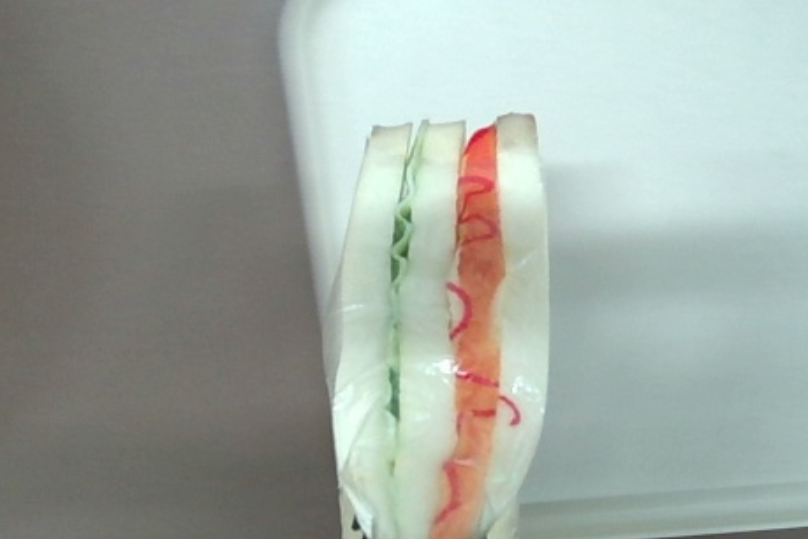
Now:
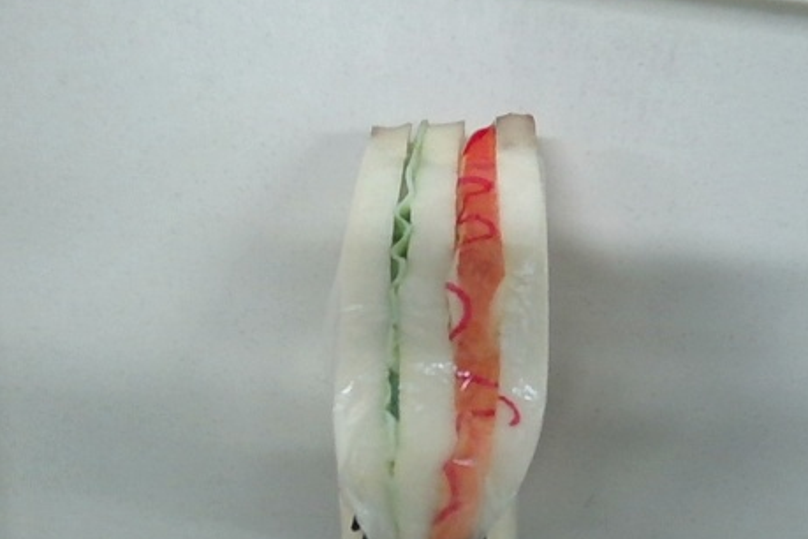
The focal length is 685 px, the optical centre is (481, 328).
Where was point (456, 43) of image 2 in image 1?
out of view
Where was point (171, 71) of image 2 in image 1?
[497, 59]
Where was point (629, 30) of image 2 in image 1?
out of view
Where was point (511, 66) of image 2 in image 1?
[750, 5]
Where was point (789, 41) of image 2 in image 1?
out of view
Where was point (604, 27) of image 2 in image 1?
out of view
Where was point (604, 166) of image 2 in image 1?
out of view
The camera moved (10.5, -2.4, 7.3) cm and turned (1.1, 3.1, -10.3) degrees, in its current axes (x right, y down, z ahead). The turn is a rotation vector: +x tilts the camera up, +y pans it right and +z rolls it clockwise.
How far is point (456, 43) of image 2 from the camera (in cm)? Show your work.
In image 1: out of view, so can't triangulate
Estimated depth ~ 20.6 cm
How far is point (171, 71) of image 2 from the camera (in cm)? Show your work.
In image 1: (497, 59)
Lens distortion: small
Without the rotation = (497, 59) rotated by (-1.1, -3.1, 10.3) degrees = (506, 78)
Disparity in x = 506 - 171 = 335 px
Pixels from centre = 506 - 481 = 25 px
Depth = (focal length * move right - pixels from centre * move ahead) / disparity = (685 * 10.5 - 25 * 7.3) / 335 = (7192.5 - 182.5) / 335 = 7010 / 335 = 20.9 cm
